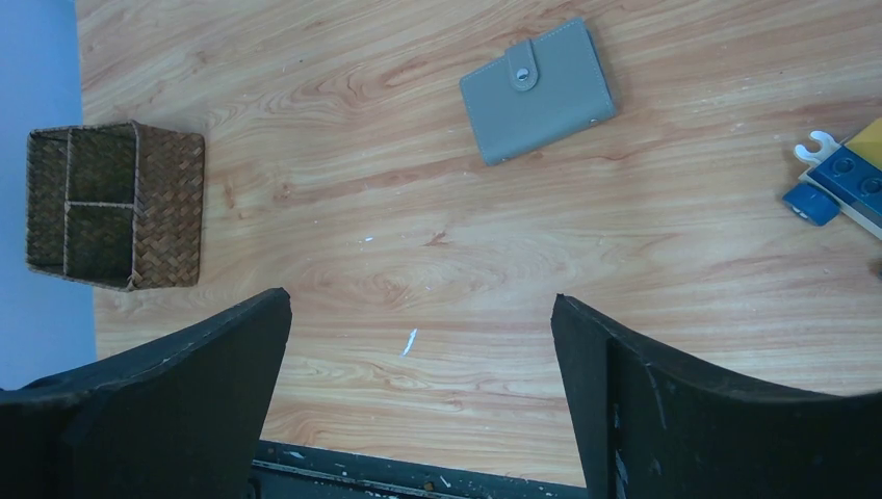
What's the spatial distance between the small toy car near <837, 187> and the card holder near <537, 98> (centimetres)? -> approximately 19.0 cm
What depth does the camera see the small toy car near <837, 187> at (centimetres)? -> approximately 24.1 cm
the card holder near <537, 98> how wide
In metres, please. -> approximately 0.103 m
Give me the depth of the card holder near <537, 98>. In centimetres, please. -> approximately 33.8 cm
